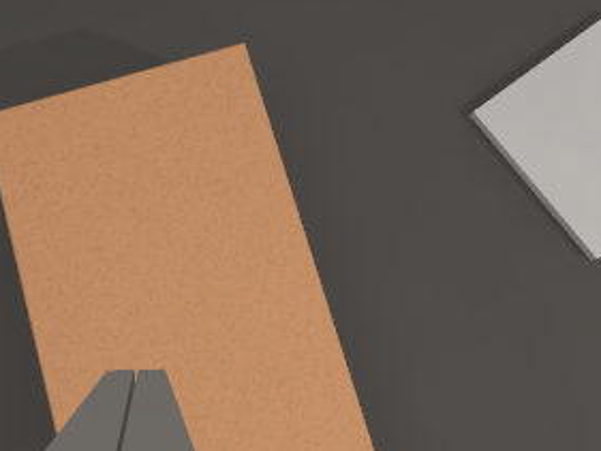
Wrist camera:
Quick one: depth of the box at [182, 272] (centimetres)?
roughly 29.6 cm
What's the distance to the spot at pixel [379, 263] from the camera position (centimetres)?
roughly 36.4 cm
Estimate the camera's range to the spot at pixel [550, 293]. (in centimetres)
roughly 36.9 cm
